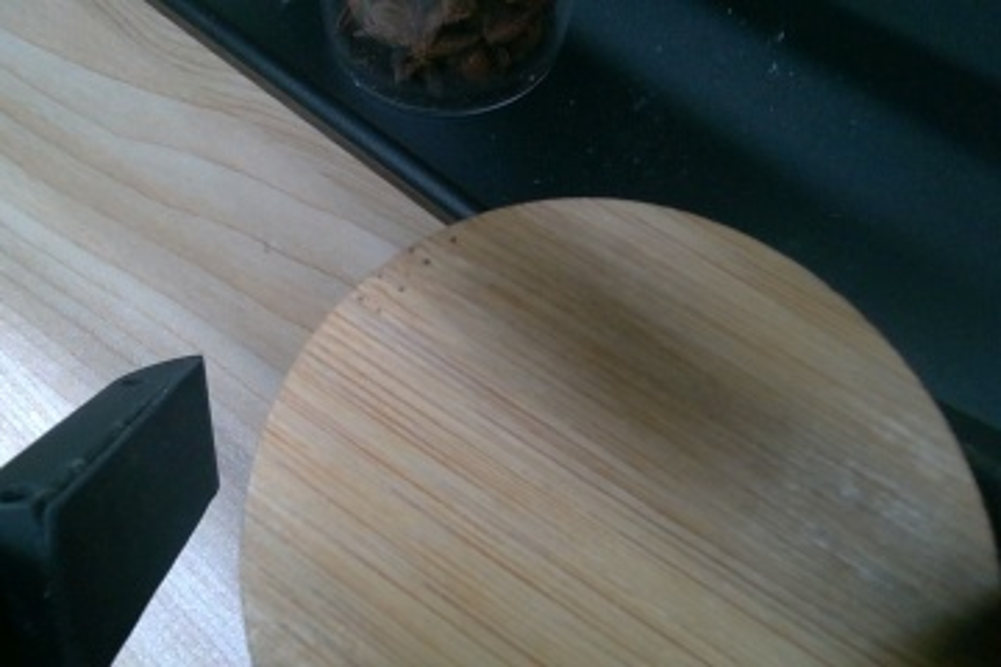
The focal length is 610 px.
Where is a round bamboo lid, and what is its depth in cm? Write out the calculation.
Position in the image: (624, 446)
Endpoints: (265, 432), (952, 432)
Size in pixels = 952 - 265 = 687 px
Real size ≈ 6.5 cm
Distance = focal length * real size / size in pixels = 610 * 6.5 / 687 = 5.8 cm
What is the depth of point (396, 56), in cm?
14.3
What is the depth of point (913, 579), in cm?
5.3
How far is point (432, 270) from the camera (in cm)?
6.2
